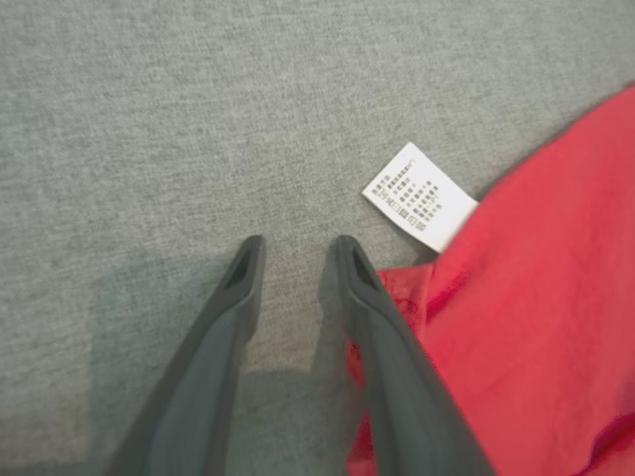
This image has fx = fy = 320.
How wide is the care label where the fingers would close on it, in millimeters? 34 mm.
Which is nearer in depth, the care label or the cushion? The cushion.
